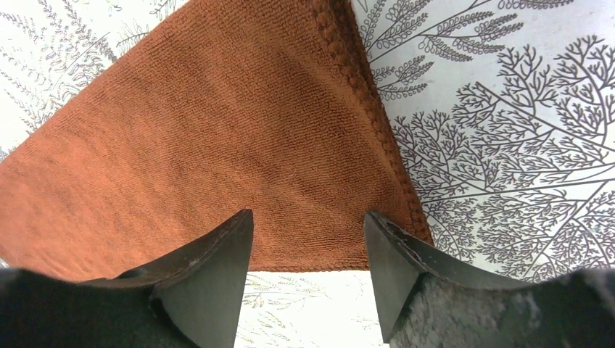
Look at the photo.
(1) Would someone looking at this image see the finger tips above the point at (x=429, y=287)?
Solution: Yes.
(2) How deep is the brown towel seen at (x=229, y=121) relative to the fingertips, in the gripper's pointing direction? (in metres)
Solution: Looks like 0.038 metres.
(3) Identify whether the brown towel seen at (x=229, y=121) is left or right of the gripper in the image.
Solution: Going by the photo, left.
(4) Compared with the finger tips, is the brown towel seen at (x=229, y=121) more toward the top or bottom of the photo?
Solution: The brown towel seen at (x=229, y=121) is nearer the top of the photo than the finger tips.
